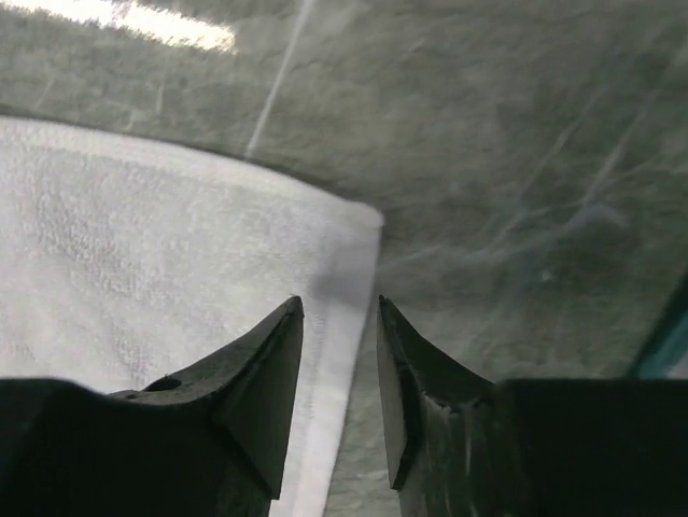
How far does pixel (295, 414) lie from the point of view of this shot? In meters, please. About 0.19 m
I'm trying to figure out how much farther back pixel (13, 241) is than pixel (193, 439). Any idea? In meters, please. About 0.10 m
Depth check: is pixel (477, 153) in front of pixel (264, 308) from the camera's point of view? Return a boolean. True
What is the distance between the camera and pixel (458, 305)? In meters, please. About 0.17 m
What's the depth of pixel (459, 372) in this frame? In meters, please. About 0.08 m
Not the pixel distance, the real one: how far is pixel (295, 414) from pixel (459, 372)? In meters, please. About 0.13 m
